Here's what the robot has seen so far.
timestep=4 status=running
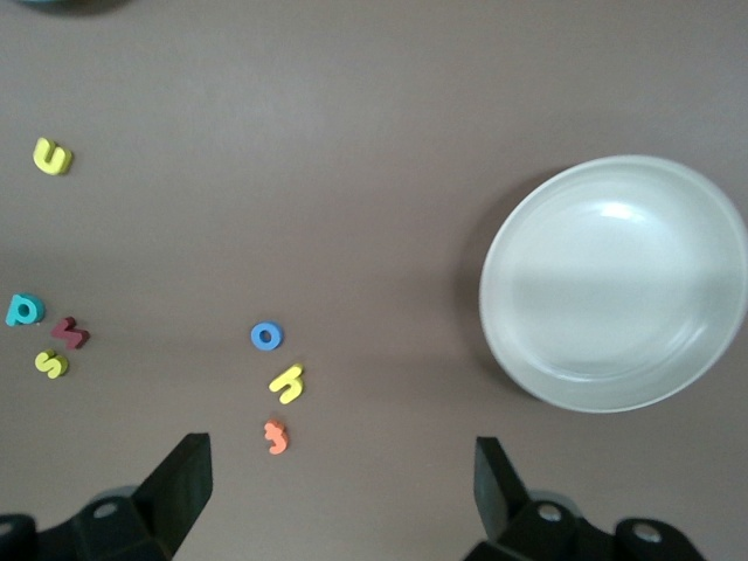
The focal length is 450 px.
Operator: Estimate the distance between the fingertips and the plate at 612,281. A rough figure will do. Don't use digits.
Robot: Twenty-eight centimetres.
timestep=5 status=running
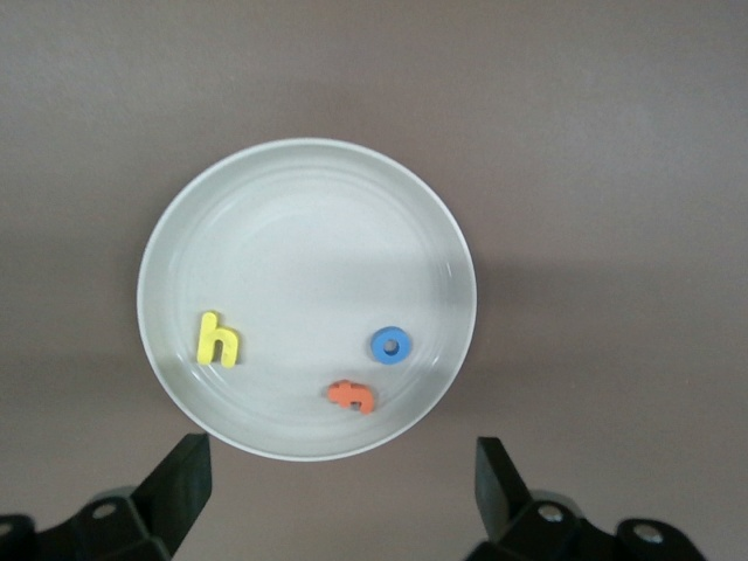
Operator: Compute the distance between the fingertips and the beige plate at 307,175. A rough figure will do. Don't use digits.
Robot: Sixteen centimetres.
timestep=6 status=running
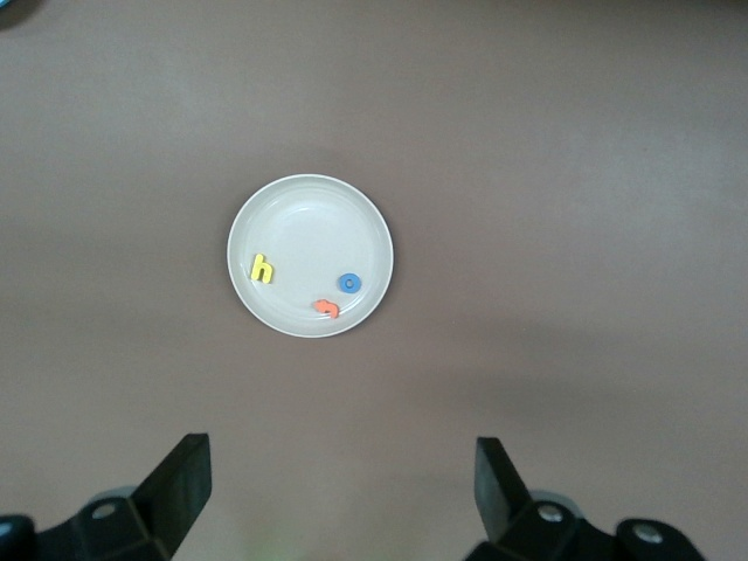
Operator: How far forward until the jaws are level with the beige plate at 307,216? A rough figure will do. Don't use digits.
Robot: Forty centimetres.
